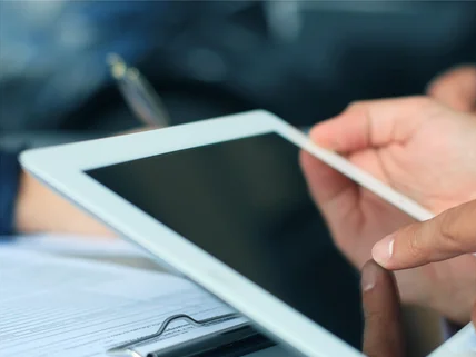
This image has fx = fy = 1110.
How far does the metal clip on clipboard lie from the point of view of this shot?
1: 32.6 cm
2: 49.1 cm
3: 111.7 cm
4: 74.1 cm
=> 2
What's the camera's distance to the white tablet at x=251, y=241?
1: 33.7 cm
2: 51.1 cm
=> 2
